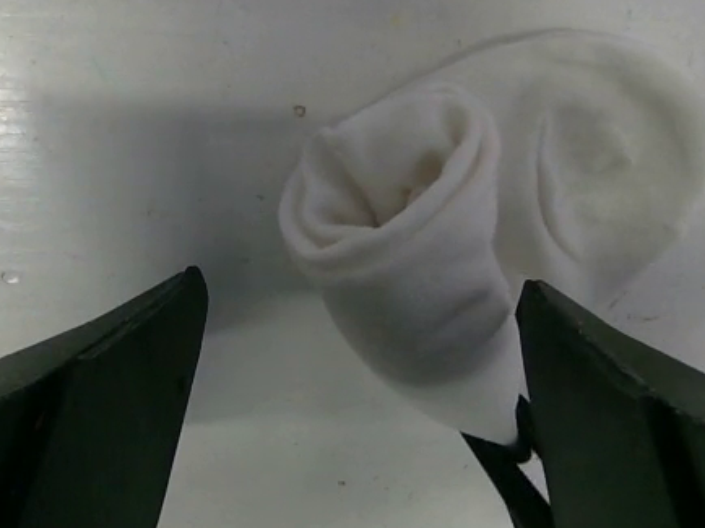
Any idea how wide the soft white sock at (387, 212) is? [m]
About 0.05m.

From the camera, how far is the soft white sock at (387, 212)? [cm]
About 15cm.

